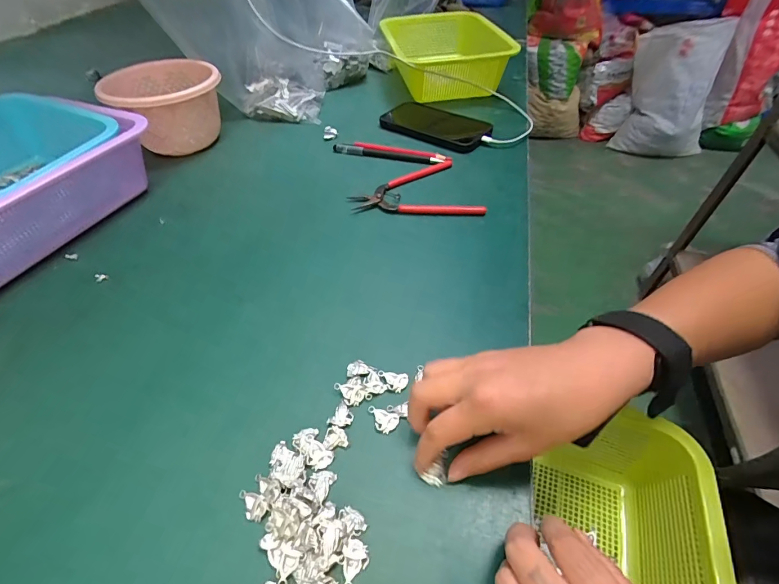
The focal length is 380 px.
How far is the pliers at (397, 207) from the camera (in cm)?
46.3
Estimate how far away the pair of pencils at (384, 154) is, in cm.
51.7
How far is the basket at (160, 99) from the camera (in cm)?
53.6
